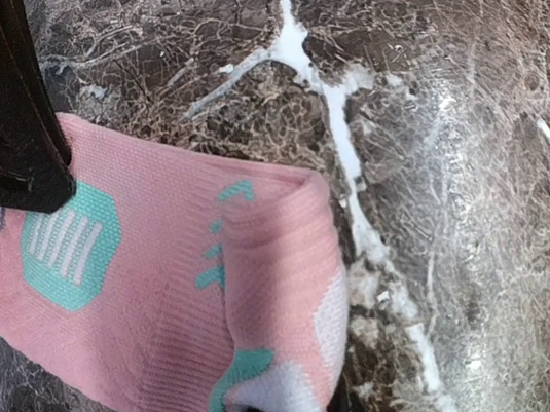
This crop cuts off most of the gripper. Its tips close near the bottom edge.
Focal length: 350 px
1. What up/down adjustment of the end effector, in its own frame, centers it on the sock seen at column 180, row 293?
up 26 millimetres
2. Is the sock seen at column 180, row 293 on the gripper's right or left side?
left
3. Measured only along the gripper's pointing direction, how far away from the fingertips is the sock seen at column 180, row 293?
approximately 21 millimetres
